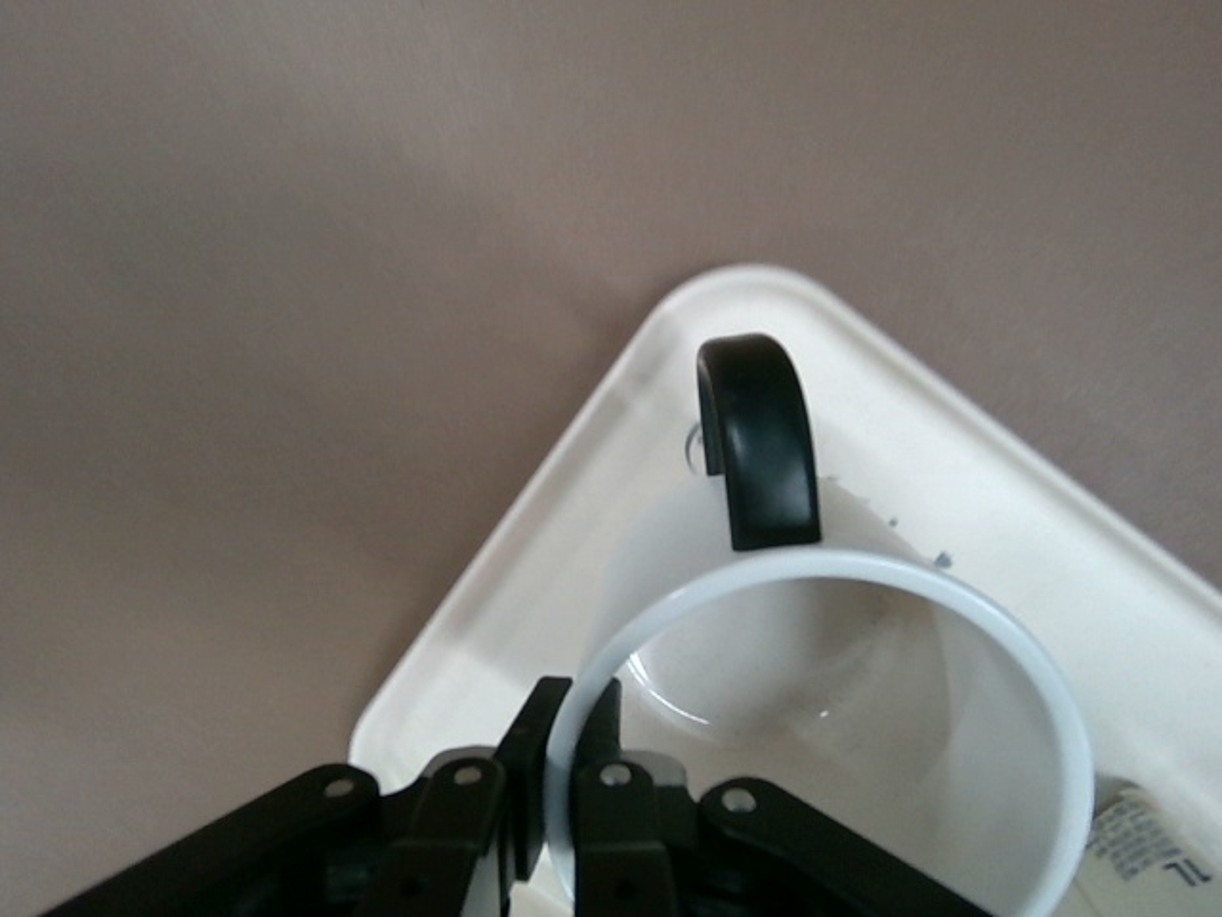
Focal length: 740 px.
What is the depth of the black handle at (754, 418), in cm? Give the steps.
Actual span ≈ 3.9 cm
Endpoints: (745, 337), (770, 546)
Apparent span = √((770 - 745)² + (546 - 337)²) = 210 px
Distance = focal length × actual span / apparent span = 740 × 3.9 / 210 = 13.7 cm
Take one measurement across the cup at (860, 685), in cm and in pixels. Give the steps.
Actual span ≈ 8.1 cm
Endpoints: (582, 668), (1072, 699)
Apparent span = √((1072 - 582)² + (699 - 668)²) = 491 px
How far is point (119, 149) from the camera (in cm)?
21.8
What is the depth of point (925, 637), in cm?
17.9
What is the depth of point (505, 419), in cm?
22.5
